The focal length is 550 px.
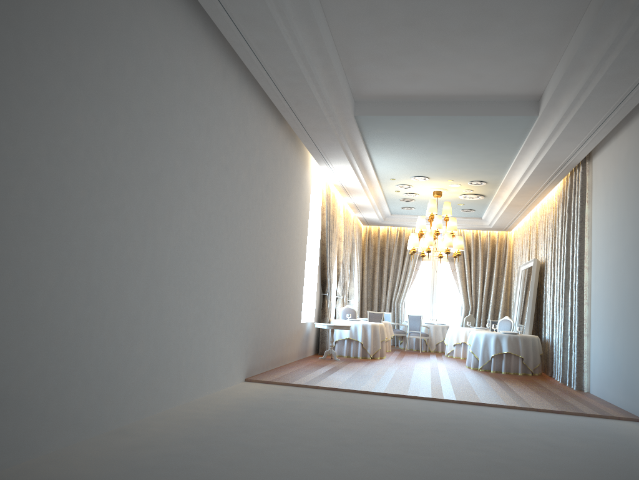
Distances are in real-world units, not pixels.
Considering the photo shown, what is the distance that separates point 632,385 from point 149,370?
6360 mm

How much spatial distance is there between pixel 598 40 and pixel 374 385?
5.46 m

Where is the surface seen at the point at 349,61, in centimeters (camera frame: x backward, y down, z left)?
(-775, -250, -42)

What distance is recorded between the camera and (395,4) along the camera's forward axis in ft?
20.4

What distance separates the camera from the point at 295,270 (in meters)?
10.9

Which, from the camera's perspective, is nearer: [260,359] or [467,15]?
[467,15]

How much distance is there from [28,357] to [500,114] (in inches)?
295

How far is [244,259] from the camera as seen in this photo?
7888mm

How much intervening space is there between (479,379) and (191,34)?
25.7 ft

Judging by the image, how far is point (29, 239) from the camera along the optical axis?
3656 millimetres

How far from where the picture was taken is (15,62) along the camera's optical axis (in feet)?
11.4

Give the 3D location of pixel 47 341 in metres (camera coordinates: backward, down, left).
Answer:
(-3.88, 0.71, 1.91)

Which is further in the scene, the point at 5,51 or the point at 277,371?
the point at 277,371

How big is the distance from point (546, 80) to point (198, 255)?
5.46 meters

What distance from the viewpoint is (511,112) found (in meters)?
8.72

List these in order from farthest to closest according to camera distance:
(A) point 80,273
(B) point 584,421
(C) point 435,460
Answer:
(B) point 584,421 > (C) point 435,460 > (A) point 80,273

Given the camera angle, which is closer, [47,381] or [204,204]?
[47,381]

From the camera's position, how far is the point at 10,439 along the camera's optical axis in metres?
3.58

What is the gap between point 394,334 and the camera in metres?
17.2

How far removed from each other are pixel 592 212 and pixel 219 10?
7448mm

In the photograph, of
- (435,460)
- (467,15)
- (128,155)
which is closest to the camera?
(435,460)

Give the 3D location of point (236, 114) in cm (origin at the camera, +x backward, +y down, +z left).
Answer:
(-732, -166, 109)

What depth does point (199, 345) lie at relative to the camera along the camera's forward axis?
255 inches
